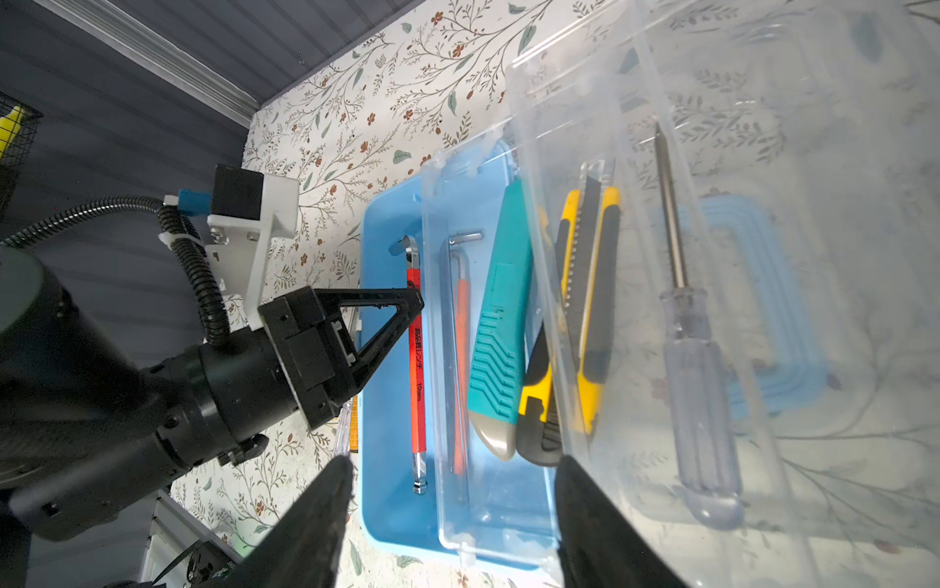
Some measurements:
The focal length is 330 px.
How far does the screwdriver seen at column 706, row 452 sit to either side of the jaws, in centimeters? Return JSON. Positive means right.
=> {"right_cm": 8.7}
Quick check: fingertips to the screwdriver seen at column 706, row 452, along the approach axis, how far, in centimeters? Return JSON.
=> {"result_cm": 1.3}
